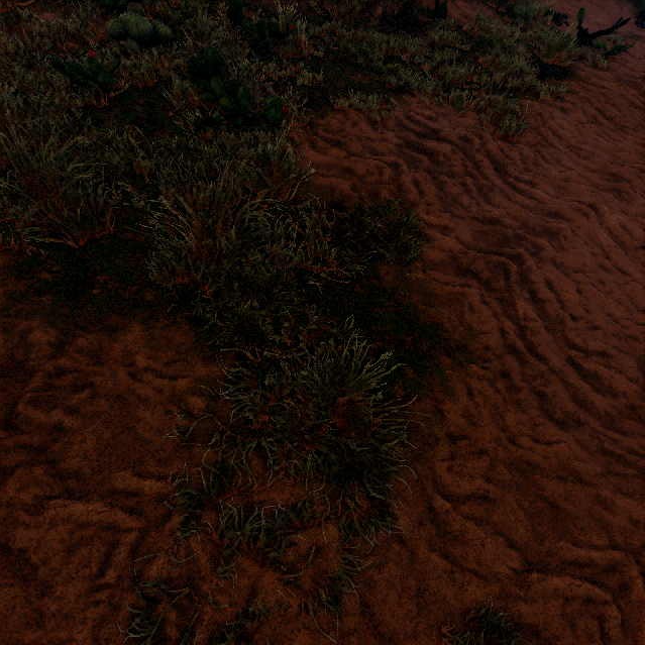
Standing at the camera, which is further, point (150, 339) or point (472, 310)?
point (472, 310)

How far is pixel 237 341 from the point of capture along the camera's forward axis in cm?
179

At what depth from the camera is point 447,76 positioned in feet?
13.9

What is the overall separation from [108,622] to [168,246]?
177 centimetres

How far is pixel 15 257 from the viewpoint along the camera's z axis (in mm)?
1907

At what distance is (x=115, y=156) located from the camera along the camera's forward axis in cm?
235

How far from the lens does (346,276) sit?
2168 mm

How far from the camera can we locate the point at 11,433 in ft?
4.57

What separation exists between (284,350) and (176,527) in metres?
0.91

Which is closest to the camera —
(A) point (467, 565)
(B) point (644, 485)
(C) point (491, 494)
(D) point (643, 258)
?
(A) point (467, 565)

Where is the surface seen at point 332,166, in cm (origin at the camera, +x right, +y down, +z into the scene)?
(9, -142, 293)

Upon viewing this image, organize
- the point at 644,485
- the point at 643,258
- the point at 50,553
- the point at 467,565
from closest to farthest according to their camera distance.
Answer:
the point at 50,553
the point at 467,565
the point at 644,485
the point at 643,258

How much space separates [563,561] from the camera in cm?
144

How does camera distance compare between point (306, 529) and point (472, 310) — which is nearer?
point (306, 529)

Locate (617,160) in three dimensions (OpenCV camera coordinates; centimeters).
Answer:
(350, -192, 384)

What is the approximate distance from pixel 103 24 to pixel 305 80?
245 cm

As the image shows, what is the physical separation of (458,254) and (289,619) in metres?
2.35

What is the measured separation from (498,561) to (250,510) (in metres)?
1.07

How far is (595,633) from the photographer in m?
1.30

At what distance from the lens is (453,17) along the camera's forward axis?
20.1 ft

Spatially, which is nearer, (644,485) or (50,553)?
(50,553)

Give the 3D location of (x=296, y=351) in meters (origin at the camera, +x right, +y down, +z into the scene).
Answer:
(-0.15, 0.17, 1.83)

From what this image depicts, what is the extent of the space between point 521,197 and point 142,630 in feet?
12.6
